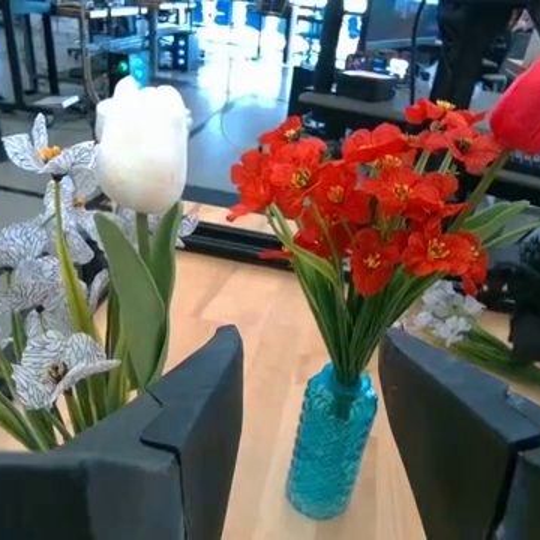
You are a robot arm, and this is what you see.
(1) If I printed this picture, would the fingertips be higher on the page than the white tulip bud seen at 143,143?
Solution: no
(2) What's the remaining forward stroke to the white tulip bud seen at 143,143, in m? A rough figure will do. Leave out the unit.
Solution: 0.08
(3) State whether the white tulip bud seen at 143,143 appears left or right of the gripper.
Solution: left
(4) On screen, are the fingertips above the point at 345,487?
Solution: yes
